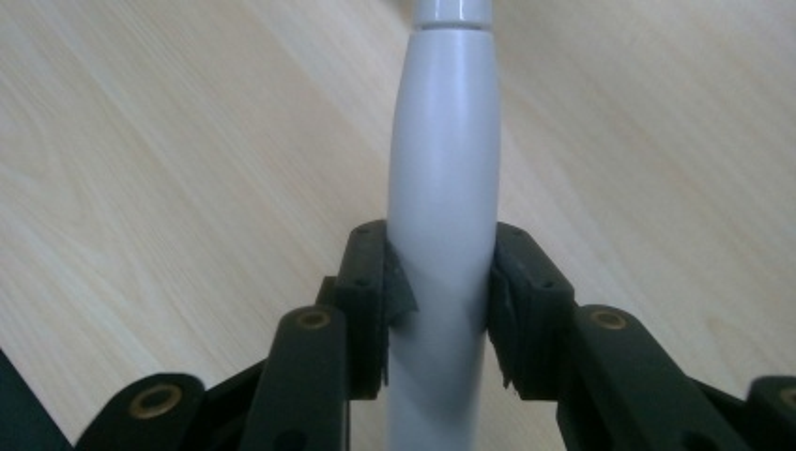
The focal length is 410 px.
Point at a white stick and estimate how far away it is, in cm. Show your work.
Position in the image: (445, 132)
Edge pixels: (387, 223), (494, 228)
Size in pixels = √((494 − 387)² + (228 − 223)²) = 107 px
Physical size ≈ 2.4 cm
Depth = focal length × physical size ÷ size in pixels = 410 × 2.4 ÷ 107 = 9.2 cm
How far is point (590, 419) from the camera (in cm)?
6.5
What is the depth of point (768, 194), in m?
0.20
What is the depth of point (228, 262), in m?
0.20
